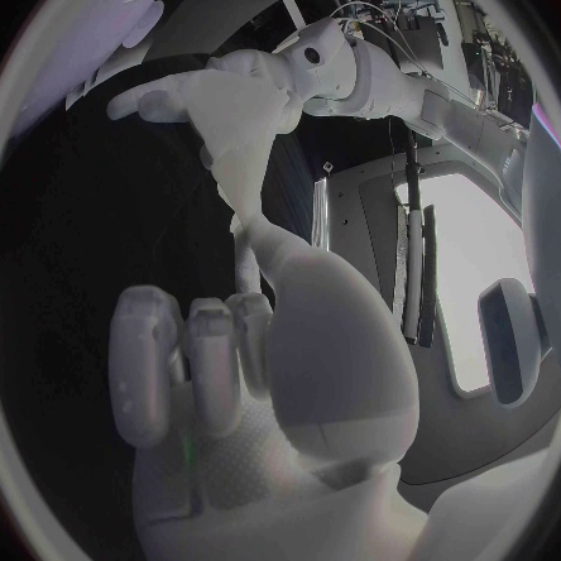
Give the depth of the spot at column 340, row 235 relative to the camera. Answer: ~192.9 centimetres
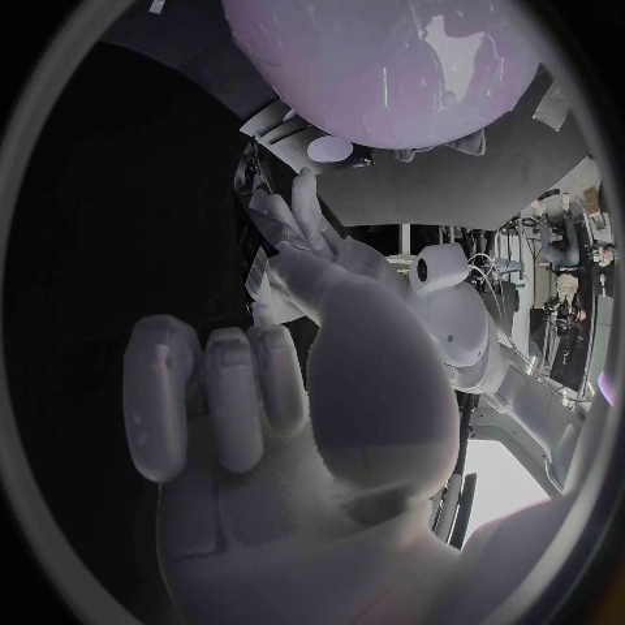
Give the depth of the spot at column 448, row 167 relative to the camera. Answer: ~24.2 centimetres
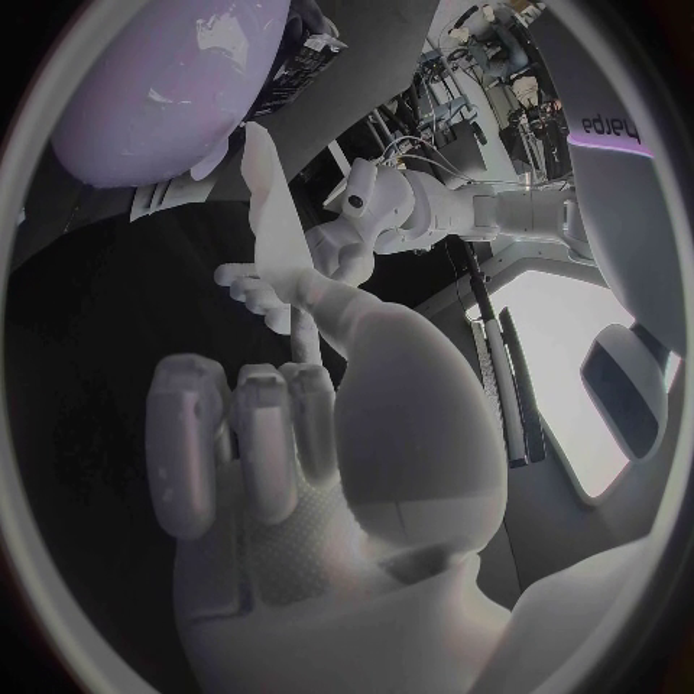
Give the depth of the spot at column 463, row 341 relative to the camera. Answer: ~181.2 centimetres
